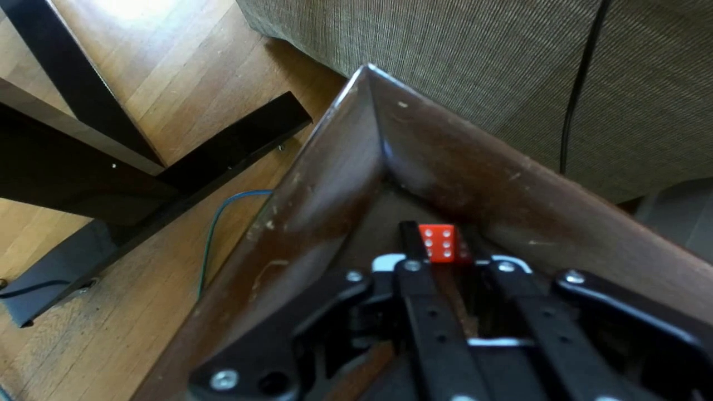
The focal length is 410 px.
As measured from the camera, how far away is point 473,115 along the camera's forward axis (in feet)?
2.119

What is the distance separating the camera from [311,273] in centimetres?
16.5

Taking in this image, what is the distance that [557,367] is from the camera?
77mm

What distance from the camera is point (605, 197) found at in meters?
0.708

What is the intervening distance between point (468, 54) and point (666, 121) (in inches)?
9.44

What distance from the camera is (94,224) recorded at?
709 millimetres

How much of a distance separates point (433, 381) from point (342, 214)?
102 millimetres

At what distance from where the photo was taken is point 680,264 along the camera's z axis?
146mm

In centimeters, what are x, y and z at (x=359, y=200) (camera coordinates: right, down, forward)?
(0.0, -0.1, 17.3)

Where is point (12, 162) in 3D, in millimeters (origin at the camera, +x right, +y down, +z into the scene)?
(-344, -39, 406)

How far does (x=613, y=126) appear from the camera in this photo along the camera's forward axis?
517 mm

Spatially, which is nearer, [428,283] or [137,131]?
[428,283]

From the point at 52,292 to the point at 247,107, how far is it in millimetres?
488

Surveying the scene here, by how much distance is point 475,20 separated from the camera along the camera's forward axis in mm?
477

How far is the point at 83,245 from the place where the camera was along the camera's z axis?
2.303 ft

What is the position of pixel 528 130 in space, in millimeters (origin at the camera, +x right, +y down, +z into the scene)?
(245, -104, 593)

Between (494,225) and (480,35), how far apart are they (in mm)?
391

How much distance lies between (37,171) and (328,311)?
0.477m

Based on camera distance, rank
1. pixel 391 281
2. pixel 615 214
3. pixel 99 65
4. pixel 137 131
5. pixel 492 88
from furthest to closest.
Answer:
pixel 99 65, pixel 137 131, pixel 492 88, pixel 615 214, pixel 391 281

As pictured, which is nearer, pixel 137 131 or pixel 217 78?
pixel 137 131

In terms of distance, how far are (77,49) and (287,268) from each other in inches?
35.92

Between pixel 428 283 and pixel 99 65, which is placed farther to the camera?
pixel 99 65

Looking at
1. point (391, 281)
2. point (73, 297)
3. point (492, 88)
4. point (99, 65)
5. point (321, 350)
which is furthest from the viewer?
point (99, 65)
